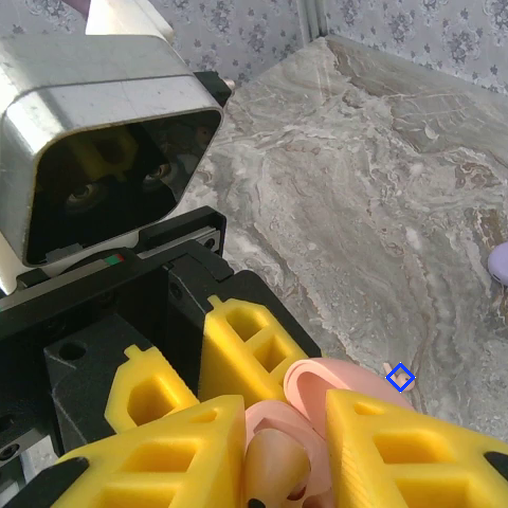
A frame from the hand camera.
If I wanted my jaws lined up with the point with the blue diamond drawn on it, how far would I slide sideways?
Right by 10.9 cm
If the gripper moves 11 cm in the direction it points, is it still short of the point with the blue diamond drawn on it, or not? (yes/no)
Yes
